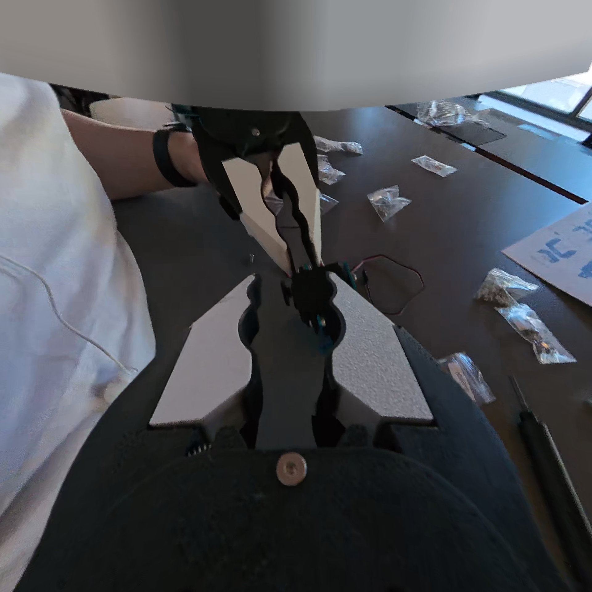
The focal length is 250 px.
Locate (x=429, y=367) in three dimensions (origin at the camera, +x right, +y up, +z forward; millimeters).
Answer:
(41, -22, 77)

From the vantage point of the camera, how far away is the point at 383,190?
0.345 metres

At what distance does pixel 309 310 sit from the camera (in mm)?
180

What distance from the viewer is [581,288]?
261 mm

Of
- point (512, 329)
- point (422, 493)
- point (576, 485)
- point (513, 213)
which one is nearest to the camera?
point (422, 493)

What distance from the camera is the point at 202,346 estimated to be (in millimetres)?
85

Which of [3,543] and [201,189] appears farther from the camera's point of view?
[201,189]

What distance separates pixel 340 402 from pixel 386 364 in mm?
19

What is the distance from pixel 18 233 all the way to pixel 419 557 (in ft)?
0.653

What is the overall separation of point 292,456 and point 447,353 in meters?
0.215

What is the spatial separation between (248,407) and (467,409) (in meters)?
0.060

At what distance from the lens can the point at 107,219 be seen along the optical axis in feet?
0.653

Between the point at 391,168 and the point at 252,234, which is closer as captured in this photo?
the point at 252,234

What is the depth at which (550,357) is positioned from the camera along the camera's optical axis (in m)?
0.215

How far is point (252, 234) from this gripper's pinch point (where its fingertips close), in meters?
0.071

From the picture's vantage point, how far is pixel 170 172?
0.284m

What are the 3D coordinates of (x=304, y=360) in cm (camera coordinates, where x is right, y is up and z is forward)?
(0.7, -5.6, 21.3)

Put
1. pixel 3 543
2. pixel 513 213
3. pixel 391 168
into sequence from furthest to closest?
1. pixel 391 168
2. pixel 513 213
3. pixel 3 543

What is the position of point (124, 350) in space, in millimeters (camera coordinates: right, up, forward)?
(-117, -37, 170)

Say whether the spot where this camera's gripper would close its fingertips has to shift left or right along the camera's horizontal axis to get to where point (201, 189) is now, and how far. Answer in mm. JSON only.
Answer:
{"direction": "left", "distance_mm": 134}

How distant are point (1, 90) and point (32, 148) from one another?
0.107 ft

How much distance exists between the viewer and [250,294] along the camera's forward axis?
0.117 metres

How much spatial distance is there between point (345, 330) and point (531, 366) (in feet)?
0.739

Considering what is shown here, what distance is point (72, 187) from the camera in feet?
0.548

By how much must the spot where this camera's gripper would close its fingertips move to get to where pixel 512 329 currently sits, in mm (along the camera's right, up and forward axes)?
(206, -44, 81)

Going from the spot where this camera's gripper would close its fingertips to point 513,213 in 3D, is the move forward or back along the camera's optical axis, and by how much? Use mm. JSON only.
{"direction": "forward", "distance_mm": 188}

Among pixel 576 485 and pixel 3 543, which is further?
pixel 576 485
